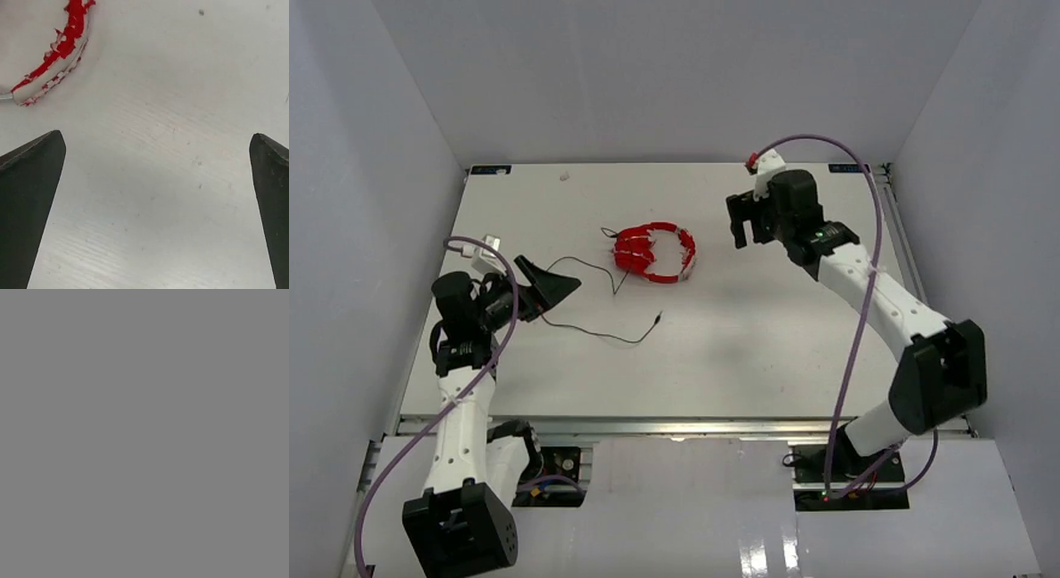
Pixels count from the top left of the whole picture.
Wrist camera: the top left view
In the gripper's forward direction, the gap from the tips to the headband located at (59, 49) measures 0.16 m.
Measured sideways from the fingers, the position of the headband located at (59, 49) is 0.10 m left.
